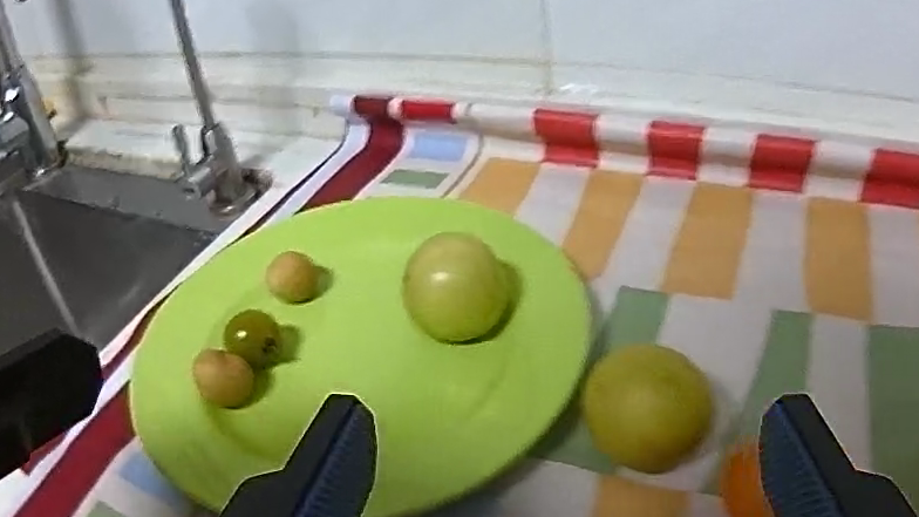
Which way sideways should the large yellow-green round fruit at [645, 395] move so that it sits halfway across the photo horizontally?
Left
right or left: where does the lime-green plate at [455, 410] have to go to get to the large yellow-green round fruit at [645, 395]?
Right
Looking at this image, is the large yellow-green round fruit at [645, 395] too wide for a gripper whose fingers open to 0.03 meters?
Yes
